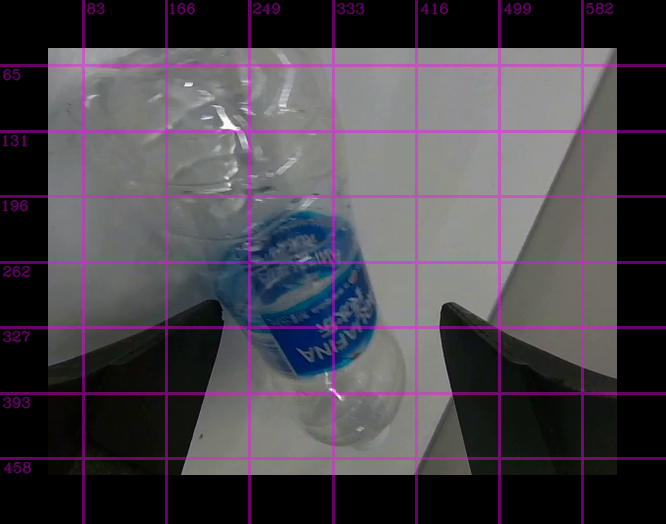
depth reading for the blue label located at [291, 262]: 5.2 inches
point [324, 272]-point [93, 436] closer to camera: point [93, 436]
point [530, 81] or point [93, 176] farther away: point [530, 81]
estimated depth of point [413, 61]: 7.8 inches
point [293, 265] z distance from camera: 5.2 inches
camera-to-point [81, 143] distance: 4.8 inches
